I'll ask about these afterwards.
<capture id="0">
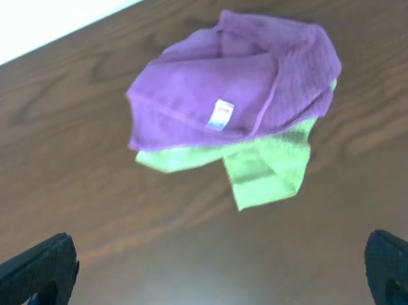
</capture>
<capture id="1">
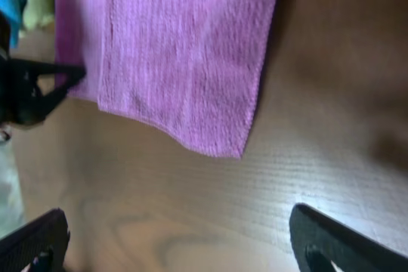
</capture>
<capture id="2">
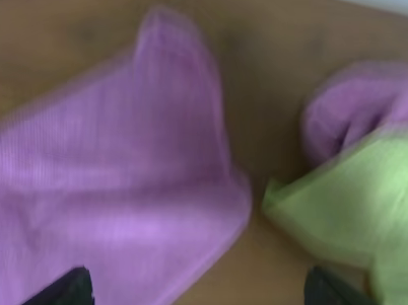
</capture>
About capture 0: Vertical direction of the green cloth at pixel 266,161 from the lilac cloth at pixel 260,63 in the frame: down
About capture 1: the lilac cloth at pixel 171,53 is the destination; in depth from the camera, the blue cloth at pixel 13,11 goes closer
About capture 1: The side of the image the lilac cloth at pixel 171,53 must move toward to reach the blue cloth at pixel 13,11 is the left.
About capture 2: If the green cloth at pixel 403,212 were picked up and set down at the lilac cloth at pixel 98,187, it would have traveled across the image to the left.
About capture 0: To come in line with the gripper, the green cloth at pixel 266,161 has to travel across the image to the left.
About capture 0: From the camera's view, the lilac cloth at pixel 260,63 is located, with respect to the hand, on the right.
